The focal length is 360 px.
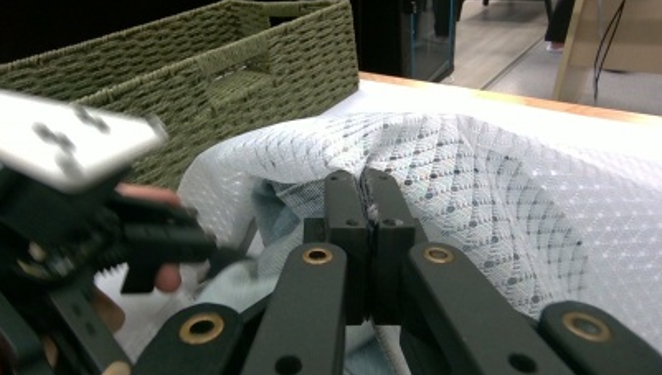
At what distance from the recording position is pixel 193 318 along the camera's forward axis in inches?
2.31

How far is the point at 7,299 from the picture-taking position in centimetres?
13.2

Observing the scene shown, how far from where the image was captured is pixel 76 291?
14.5 cm

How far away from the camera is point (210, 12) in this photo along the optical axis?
0.565 metres

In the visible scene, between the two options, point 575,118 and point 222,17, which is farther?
point 222,17

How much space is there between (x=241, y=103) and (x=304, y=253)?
0.323 m

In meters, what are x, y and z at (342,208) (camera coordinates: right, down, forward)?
(0.003, 0.005, 0.089)

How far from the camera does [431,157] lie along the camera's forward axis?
5.16 inches

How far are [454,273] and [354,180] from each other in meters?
0.053

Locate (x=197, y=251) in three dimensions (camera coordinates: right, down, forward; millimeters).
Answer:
(-70, 34, 190)

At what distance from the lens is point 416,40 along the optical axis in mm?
1670

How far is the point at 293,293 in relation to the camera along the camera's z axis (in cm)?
6.2

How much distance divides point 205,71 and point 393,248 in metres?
0.304

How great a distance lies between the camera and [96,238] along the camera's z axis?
16.1cm

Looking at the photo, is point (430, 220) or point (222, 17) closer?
point (430, 220)

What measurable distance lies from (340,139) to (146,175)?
249mm

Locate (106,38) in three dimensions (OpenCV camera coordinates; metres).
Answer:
(-0.295, -0.196, 0.473)

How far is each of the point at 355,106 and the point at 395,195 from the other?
1.291ft

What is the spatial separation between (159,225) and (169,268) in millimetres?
23

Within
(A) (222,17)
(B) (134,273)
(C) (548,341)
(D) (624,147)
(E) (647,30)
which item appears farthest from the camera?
(E) (647,30)

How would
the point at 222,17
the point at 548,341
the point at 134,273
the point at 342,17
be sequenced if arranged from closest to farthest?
the point at 548,341 < the point at 134,273 < the point at 342,17 < the point at 222,17

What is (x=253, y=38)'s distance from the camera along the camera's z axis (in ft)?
1.161

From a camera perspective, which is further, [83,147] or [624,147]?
[624,147]
